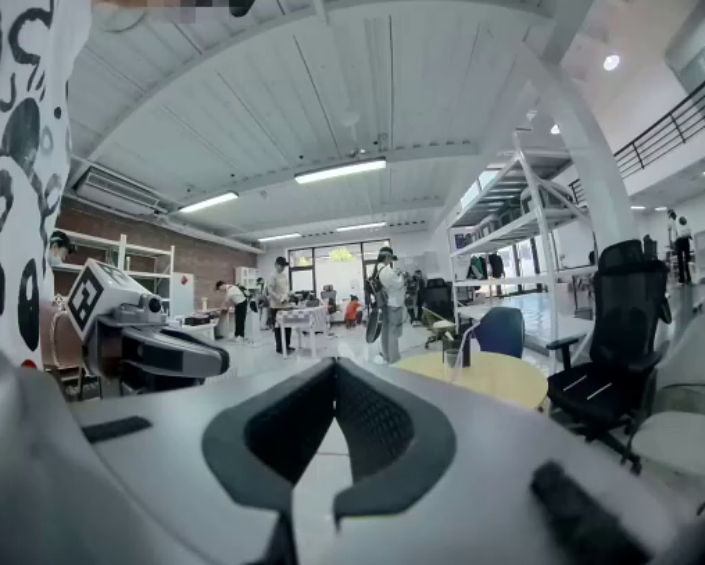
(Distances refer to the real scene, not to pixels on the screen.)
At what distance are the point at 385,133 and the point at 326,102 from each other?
89.4 cm

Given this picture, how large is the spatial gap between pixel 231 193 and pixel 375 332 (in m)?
2.914

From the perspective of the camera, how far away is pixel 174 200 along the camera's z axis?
300.9 cm

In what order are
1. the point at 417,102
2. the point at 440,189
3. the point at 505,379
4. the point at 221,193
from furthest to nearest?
the point at 440,189 > the point at 221,193 > the point at 417,102 > the point at 505,379

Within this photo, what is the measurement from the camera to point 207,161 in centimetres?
225.4

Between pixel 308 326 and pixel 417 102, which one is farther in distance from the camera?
pixel 308 326

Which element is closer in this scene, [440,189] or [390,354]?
[390,354]

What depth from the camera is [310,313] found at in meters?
3.230

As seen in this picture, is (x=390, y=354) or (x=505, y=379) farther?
(x=390, y=354)

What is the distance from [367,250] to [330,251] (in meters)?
0.905

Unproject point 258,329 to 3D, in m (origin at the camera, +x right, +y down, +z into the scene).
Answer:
(-2.303, 1.217, 4.908)

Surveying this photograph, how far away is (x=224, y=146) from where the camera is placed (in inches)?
80.48

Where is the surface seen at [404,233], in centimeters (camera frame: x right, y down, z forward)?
(139.2, -126.6, 539.8)

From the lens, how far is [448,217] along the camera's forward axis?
5109 millimetres

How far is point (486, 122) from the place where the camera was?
200.0cm

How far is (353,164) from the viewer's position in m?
2.309

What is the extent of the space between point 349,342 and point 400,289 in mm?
1983

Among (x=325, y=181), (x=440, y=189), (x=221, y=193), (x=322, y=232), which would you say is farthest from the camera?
(x=322, y=232)

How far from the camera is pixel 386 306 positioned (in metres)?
2.793

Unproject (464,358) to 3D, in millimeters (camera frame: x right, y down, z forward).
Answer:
(462, 322, 814)

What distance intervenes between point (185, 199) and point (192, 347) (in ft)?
14.947

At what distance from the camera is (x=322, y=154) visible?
8.454ft

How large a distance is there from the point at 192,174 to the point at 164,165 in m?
0.452
